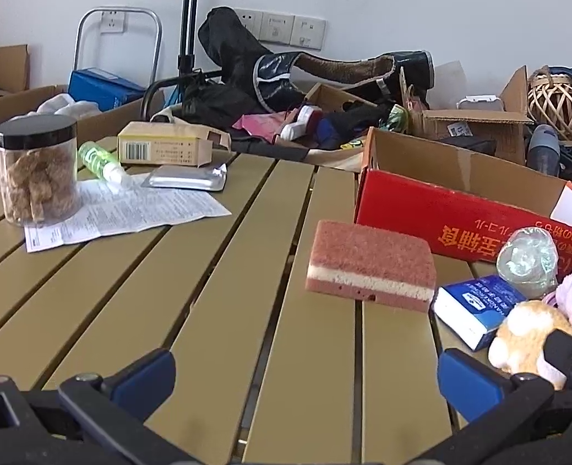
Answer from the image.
Query: Please tell me the depth of pixel x=501, y=15 as seen from the camera. Roughly is fine.
Result: 36 inches
Query: how far is the yellow carton at x=171, y=145 from the pink sponge at x=369, y=266 in real life
Roughly is fine.
Result: 13 inches
Query: Tell me the depth offset from the open red cardboard box at x=477, y=214 to the small green bottle at x=99, y=159. Roughly is fine.
Result: 3 inches
Query: What depth would a depth sensor at the camera report for the yellow carton at x=171, y=145? Roughly is fine.
Result: 20 inches
Query: How far is the printed paper sheet at x=130, y=214 beyond the blue tissue pack at x=474, y=305 as seen from the camera? Roughly is fine.
Result: 5 inches
